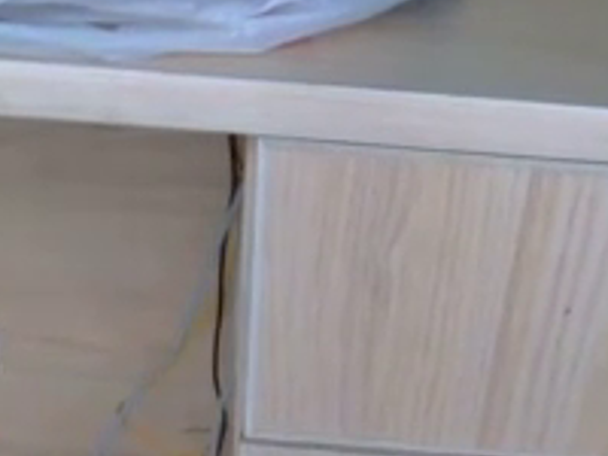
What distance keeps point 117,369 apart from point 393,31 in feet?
2.170

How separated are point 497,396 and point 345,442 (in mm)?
66

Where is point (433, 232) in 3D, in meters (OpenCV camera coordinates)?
(0.046, 0.002, 0.344)

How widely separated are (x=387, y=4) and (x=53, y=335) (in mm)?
663

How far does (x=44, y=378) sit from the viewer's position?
963mm

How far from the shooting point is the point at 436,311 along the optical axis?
0.361 m

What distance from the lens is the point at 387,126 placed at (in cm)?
31.7

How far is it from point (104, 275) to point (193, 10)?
60.8 cm

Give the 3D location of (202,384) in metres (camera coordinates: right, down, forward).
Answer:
(-0.098, 0.155, 0.950)

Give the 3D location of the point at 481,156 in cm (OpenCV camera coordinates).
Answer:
(5.9, -2.3, 32.7)

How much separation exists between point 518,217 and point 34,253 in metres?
0.640

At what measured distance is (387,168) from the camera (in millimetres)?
332

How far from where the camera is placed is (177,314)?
2.996 ft

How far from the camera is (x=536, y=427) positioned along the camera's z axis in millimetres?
388

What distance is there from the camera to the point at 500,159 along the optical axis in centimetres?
32.7

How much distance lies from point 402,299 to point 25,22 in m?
0.159

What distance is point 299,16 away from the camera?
0.332 meters

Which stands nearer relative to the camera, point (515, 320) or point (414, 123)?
point (414, 123)

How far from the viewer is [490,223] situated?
34.1 centimetres
